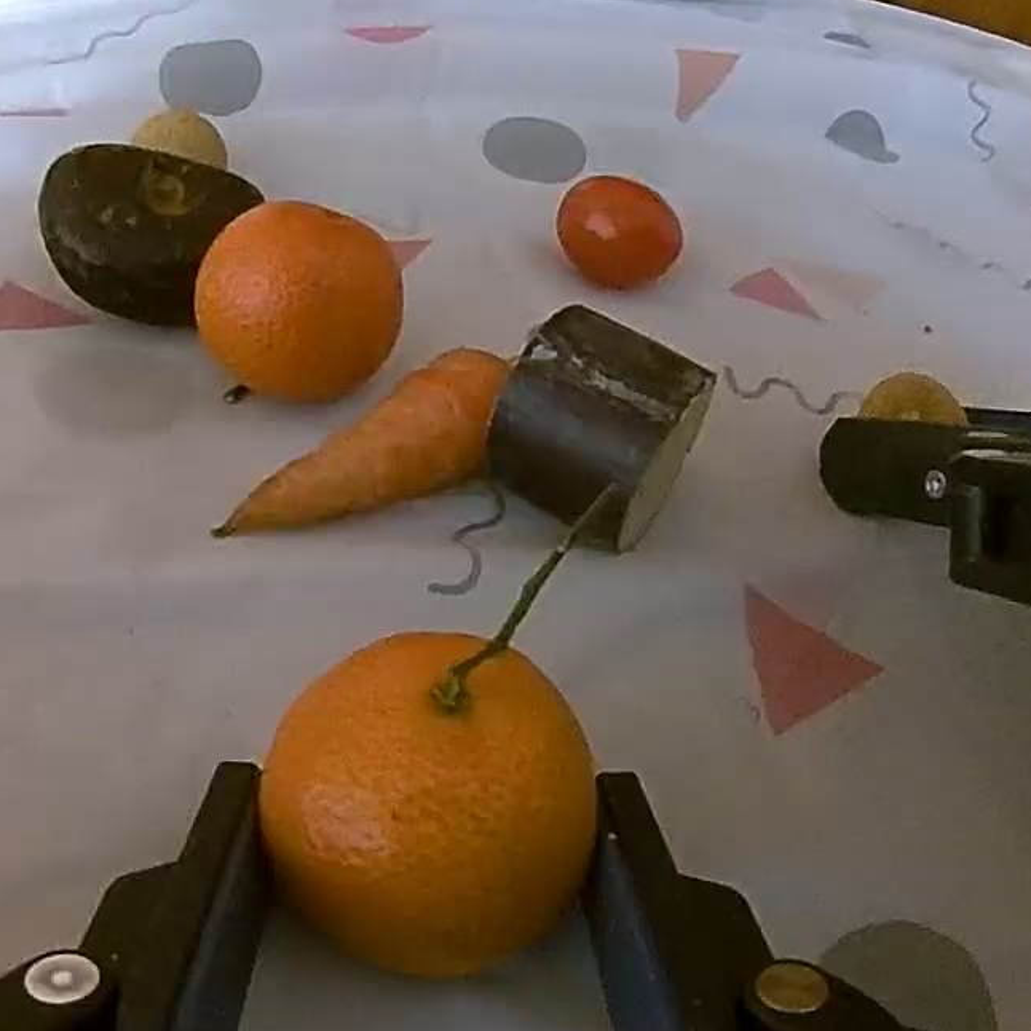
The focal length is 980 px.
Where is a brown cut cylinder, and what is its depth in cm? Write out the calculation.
Pixel: (602, 409)
Edges: (546, 511), (643, 336)
Apparent size = √((643 − 546)² + (511 − 336)²) = 200 px
Real size ≈ 3.3 cm
Distance = focal length × real size / apparent size = 980 × 3.3 / 200 = 16.2 cm
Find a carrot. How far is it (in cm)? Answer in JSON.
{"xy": [415, 444], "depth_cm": 16.4}
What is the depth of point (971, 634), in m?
0.162
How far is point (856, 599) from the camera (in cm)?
16.5
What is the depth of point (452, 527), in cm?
16.5
